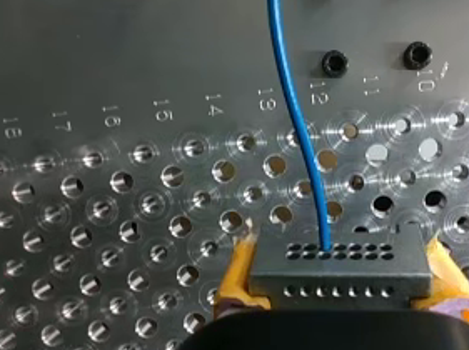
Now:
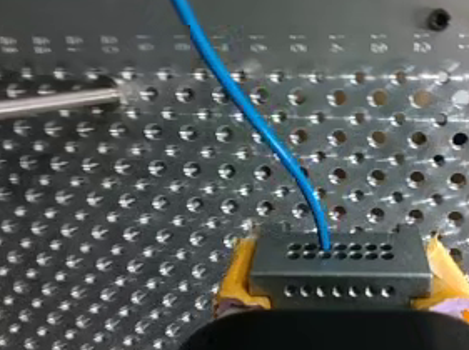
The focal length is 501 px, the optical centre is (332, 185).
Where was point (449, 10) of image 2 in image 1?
[343, 52]
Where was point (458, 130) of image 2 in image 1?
[379, 193]
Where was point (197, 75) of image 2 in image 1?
[41, 165]
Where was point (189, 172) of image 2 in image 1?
[45, 290]
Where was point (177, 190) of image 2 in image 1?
[32, 317]
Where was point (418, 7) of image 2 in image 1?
[308, 52]
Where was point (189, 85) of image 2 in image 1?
[31, 179]
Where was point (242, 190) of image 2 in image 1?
[118, 305]
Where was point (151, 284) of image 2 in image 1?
out of view
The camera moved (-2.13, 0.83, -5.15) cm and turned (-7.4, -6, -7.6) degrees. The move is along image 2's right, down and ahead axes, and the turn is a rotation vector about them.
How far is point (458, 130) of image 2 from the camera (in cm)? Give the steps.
In image 1: (379, 193)
Lens distortion: small
With the camera's turn undone = (379, 193) rotated by (7.4, 6, 7.6) degrees = (436, 138)
Disparity in x = 436 − 458 = -22 px
Pixels from centre = 436 − 332 = 104 px
Depth = (focal length × move right − pixels from centre × move ahead) ÷ disparity = (501 × (-2.13) − 104 × (-5.15)) ÷ (-22) = (-1067.13 − (-535.6)) ÷ (-22) = -531.53 ÷ (-22) = 24.2 cm
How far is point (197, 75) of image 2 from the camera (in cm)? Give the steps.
In image 1: (41, 165)
Lens distortion: small
With the camera's turn undone = (41, 165) rotated by (7.4, 6, 7.6) degrees = (112, 69)
Disparity in x = 112 − 197 = -85 px
Pixels from centre = 112 − 332 = -220 px
Depth = (focal length × move right − pixels from centre × move ahead) ÷ disparity = (501 × (-2.13) − (-220) × (-5.15)) ÷ (-85) = (-1067.13 − 1133) ÷ (-85) = -2200.13 ÷ (-85) = 25.9 cm
